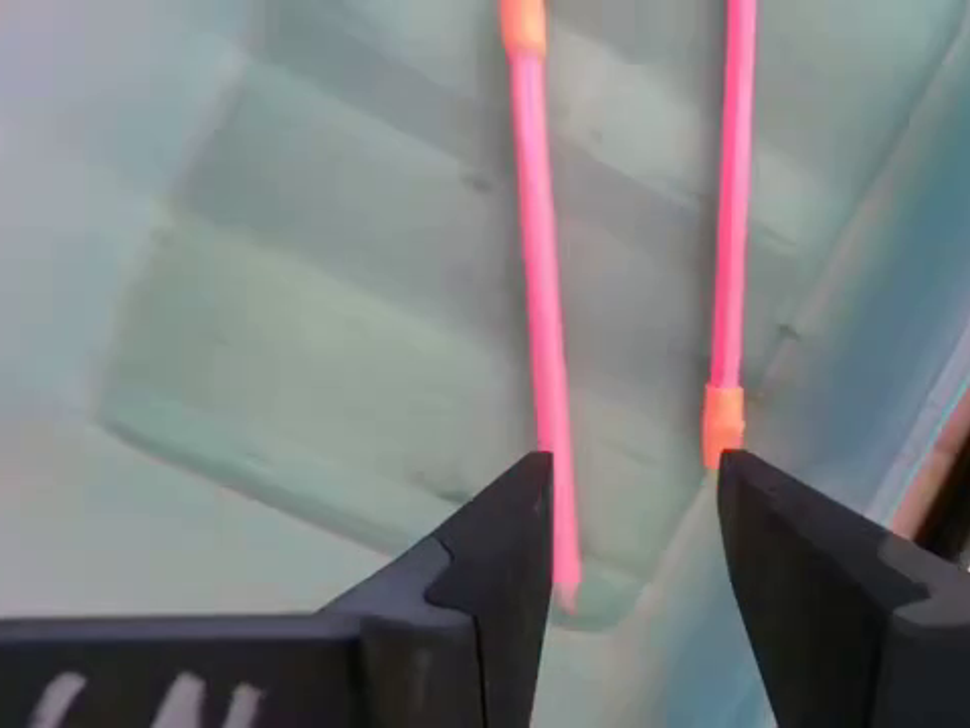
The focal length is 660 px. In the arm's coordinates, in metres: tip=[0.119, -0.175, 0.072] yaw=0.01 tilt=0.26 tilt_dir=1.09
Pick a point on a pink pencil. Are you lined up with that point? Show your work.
Pink pencil: pixel (550, 391)
Going straight down, the gripper lands at: (579, 390)
Offset right in the picture: about -0.009 m
Offset up in the picture: about 0.000 m
Picture right, in the arm's axes = (cos(yaw), sin(yaw)) = (cos(0.01), sin(0.01)) = (1.000, 0.010)
Picture up, in the arm's axes = (-sin(yaw), cos(yaw)) = (-0.010, 1.000)
Move = offset right * picture right + offset up * picture up = -0.009 * (1.000, 0.010) + 0.000 * (-0.010, 1.000) = (-0.009, 0.000) m
New position = tip + move = (0.119, -0.175) + (-0.009, 0.000) = (0.110, -0.175) m
Length of the move = sqrt((-0.009)^2 + 0.000^2) = 0.009 m
Lined up (within 0.02 m)? 0.009 < 0.02, so yes
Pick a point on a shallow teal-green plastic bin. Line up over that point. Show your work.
Shallow teal-green plastic bin: pixel (227, 377)
Going straight down, the gripper lands at: (579, 390)
Offset right in the picture: about -0.098 m
Offset up in the picture: about 0.006 m
Picture right, in the arm's axes = (cos(yaw), sin(yaw)) = (cos(0.01), sin(0.01)) = (1.000, 0.010)
Picture up, in the arm's axes = (-sin(yaw), cos(yaw)) = (-0.010, 1.000)
Move = offset right * picture right + offset up * picture up = -0.098 * (1.000, 0.010) + 0.006 * (-0.010, 1.000) = (-0.098, 0.005) m
New position = tip + move = (0.119, -0.175) + (-0.098, 0.005) = (0.021, -0.170) m
Length of the move = sqrt((-0.098)^2 + 0.005^2) = 0.098 m
Lined up before moving (within 0.02 m)? 0.098 >= 0.02, so no
